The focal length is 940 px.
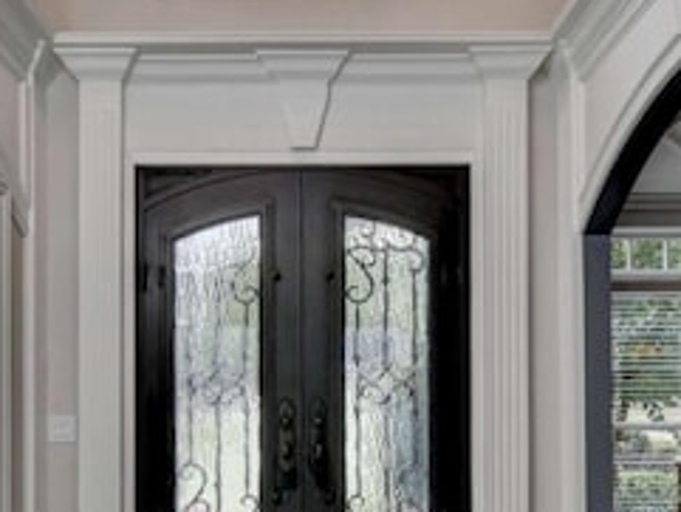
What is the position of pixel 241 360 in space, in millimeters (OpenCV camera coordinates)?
(-459, 484, 4243)

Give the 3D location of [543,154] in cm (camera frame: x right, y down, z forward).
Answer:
(90, -43, 445)

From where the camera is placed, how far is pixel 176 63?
14.2 feet

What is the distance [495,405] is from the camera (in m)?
4.19

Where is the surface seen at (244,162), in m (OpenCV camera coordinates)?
(-0.45, -0.41, 4.33)

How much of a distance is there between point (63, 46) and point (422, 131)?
1634mm

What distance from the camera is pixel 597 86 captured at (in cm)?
412

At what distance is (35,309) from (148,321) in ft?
1.65

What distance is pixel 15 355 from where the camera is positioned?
382 centimetres

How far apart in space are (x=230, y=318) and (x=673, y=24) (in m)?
2.11

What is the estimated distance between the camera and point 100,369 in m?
4.07

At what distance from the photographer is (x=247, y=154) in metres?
4.33

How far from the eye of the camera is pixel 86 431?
4024 mm

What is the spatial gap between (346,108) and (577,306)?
4.44 ft

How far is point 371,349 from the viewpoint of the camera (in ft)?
14.1

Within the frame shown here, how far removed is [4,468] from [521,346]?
89.2 inches

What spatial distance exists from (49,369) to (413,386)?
1.65 m

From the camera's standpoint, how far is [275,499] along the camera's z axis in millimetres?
4141
